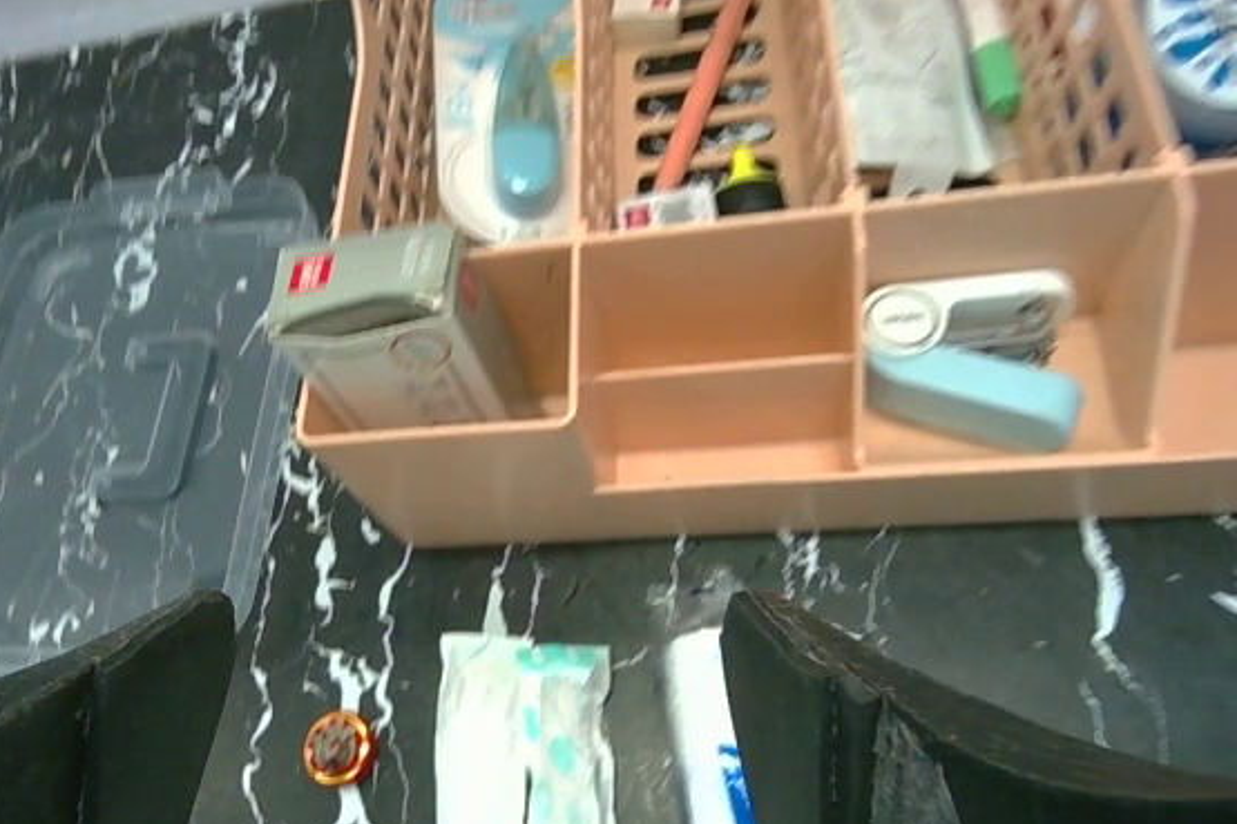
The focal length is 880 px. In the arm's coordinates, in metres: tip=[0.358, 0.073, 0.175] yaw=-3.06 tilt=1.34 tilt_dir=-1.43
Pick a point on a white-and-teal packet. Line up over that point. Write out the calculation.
White-and-teal packet: at (523, 778)
Spot straight below the gripper: (614, 759)
Gap right in the picture ≈ -0.030 m
Gap up in the picture ≈ -0.005 m
Picture right, in the arm's axes = (cos(yaw), sin(yaw)) = (cos(-3.06), sin(-3.06)) = (-0.997, -0.082)
Picture up, in the arm's axes = (-sin(yaw), cos(yaw)) = (0.082, -0.997)
Move = gap right · picture right + gap up · picture up = -0.030 · (-0.997, -0.082) + (-0.005) · (0.082, -0.997) = (0.029, 0.007) m
Goal = tip + move = (0.358, 0.073) + (0.029, 0.007) = (0.387, 0.080) m
Length of the move = √(0.029² + 0.007²) = 0.030 m
Lined up to begin with (within 0.02 m)? 0.030 ≥ 0.02, so no
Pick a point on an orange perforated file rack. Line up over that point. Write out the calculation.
Orange perforated file rack: at (813, 409)
Spot straight below the gripper: (614, 759)
Gap right in the picture ≈ 0.075 m
Gap up in the picture ≈ 0.100 m
Picture right, in the arm's axes = (cos(yaw), sin(yaw)) = (cos(-3.06), sin(-3.06)) = (-0.997, -0.082)
Picture up, in the arm's axes = (-sin(yaw), cos(yaw)) = (0.082, -0.997)
Move = gap right · picture right + gap up · picture up = 0.075 · (-0.997, -0.082) + 0.100 · (0.082, -0.997) = (-0.067, -0.106) m
Goal = tip + move = (0.358, 0.073) + (-0.067, -0.106) = (0.291, -0.033) m
Length of the move = √((-0.067)² + (-0.106)²) = 0.125 m
Lined up to begin with (within 0.02 m)? 0.125 ≥ 0.02, so no
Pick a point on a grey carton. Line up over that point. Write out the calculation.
Grey carton: at (378, 309)
Spot straight below the gripper: (614, 759)
Gap right in the picture ≈ -0.040 m
Gap up in the picture ≈ 0.100 m
Picture right, in the arm's axes = (cos(yaw), sin(yaw)) = (cos(-3.06), sin(-3.06)) = (-0.997, -0.082)
Picture up, in the arm's axes = (-sin(yaw), cos(yaw)) = (0.082, -0.997)
Move = gap right · picture right + gap up · picture up = -0.040 · (-0.997, -0.082) + 0.100 · (0.082, -0.997) = (0.048, -0.096) m
Goal = tip + move = (0.358, 0.073) + (0.048, -0.096) = (0.406, -0.023) m
Length of the move = √(0.048² + (-0.096)²) = 0.107 m
Lined up to begin with (within 0.02 m)? 0.107 ≥ 0.02, so no
